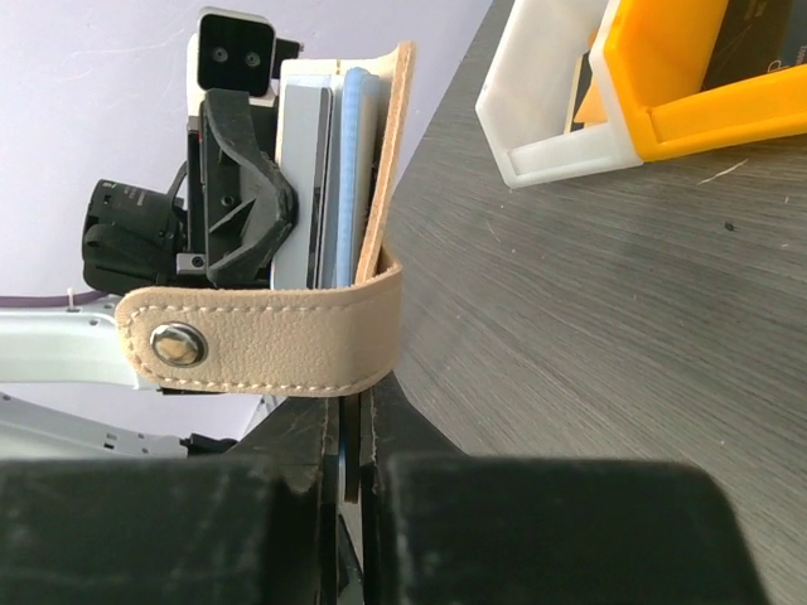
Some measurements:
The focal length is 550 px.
Distance between end-effector fingertips and the black VIP card at [779, 34] (metres)? Format: JSON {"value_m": 0.296}
What is the lateral distance, with direction, from the gripper tips to the beige card holder at [296, 343] (metres)? Format: JSON Count left as positive. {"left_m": 0.008}
